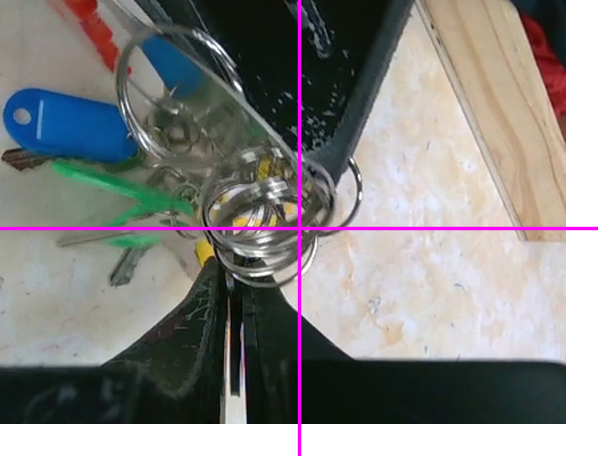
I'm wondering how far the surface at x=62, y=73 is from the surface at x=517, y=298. About 39.0 cm.
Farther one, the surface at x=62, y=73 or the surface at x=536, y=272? The surface at x=536, y=272.
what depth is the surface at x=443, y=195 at About 36.3 cm.
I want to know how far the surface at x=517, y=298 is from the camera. About 43.6 cm.
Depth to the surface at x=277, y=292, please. About 11.4 cm.
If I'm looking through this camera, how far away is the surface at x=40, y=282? About 17.6 cm.
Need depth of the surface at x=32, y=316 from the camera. About 17.4 cm.
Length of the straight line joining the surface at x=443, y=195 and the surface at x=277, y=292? About 27.4 cm.
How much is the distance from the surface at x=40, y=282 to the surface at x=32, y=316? About 1.1 cm.
